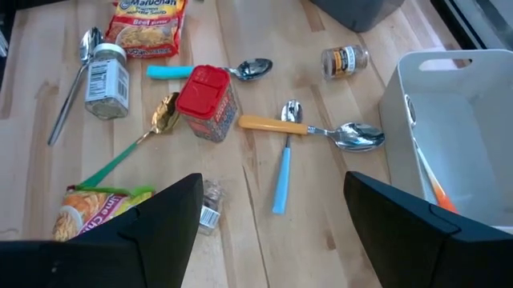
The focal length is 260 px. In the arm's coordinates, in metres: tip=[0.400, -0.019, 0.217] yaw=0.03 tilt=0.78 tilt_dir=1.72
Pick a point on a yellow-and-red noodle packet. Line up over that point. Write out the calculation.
Yellow-and-red noodle packet: at (147, 27)
Spot straight below the gripper: (286, 233)
Offset right in the image ≈ -0.201 m
Offset up in the image ≈ 0.303 m
Image right, in the arm's axes = (cos(yaw), sin(yaw)) = (cos(0.03), sin(0.03)) = (1.000, 0.030)
Image up, in the arm's axes = (-sin(yaw), cos(yaw)) = (-0.030, 1.000)
Move = offset right · image right + offset up · image up = -0.201 · (1.000, 0.030) + 0.303 · (-0.030, 1.000) = (-0.210, 0.297) m
Goal = tip + move = (0.400, -0.019) + (-0.210, 0.297) = (0.190, 0.278) m
Distance to move = √((-0.210)² + 0.297²) = 0.364 m
Lined up to begin with (within 0.02 m)? 0.364 ≥ 0.02, so no
